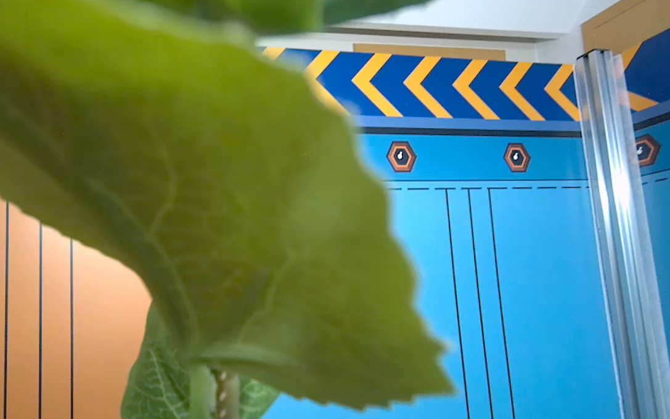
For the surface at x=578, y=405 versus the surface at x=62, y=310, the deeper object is the surface at x=578, y=405.
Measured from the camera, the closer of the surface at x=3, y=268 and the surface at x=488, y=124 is the surface at x=3, y=268.
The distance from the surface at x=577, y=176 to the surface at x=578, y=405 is 0.320 m.
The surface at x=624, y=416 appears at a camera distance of 0.717 m.
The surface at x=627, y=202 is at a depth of 0.734 m.
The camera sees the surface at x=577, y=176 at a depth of 0.762 m.
